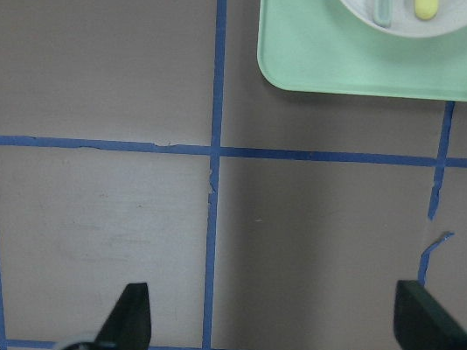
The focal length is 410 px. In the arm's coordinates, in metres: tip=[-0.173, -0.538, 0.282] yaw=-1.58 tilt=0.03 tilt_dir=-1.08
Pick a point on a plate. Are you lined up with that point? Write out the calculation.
Plate: pixel (464, 3)
Spot straight below the gripper: (251, 179)
Error right in the image ≈ 0.207 m
Error up in the image ≈ 0.170 m
Image right, in the arm's axes = (cos(yaw), sin(yaw)) = (cos(-1.58), sin(-1.58)) = (-0.009, -1.000)
Image up, in the arm's axes = (-sin(yaw), cos(yaw)) = (1.000, -0.009)
Move = error right × image right + error up × image up = 0.207 × (-0.009, -1.000) + 0.170 × (1.000, -0.009) = (0.168, -0.209) m
Goal = tip + move = (-0.173, -0.538) + (0.168, -0.209) = (-0.005, -0.747) m
Distance to move = √(0.168² + (-0.209)²) = 0.268 m
Lined up (within 0.02 m)? 0.268 ≥ 0.02, so no
